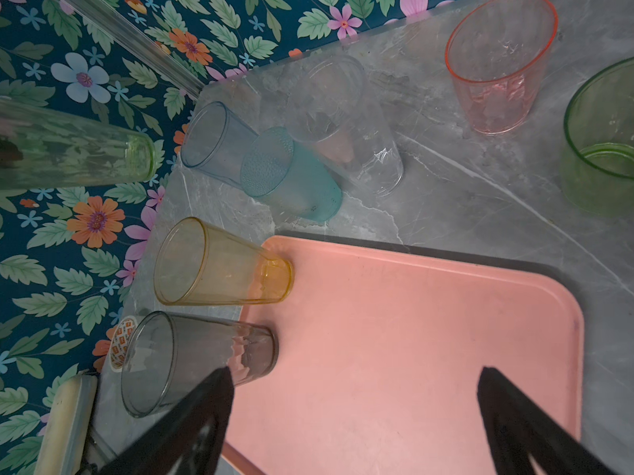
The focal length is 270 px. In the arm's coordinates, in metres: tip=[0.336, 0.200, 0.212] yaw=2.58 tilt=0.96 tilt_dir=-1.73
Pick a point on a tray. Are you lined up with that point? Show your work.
Tray: pixel (389, 325)
Spot straight below the gripper: (451, 358)
Gap right in the image ≈ -0.059 m
Gap up in the image ≈ 0.030 m
Image right, in the arm's axes = (cos(yaw), sin(yaw)) = (cos(2.58), sin(2.58)) = (-0.846, 0.533)
Image up, in the arm's axes = (-sin(yaw), cos(yaw)) = (-0.533, -0.846)
Move = gap right × image right + gap up × image up = -0.059 × (-0.846, 0.533) + 0.030 × (-0.533, -0.846) = (0.034, -0.057) m
Target = tip + move = (0.336, 0.200) + (0.034, -0.057) = (0.370, 0.143) m
Length of the move = √(0.034² + (-0.057)²) = 0.066 m
Lined up (within 0.02 m)? 0.066 ≥ 0.02, so no
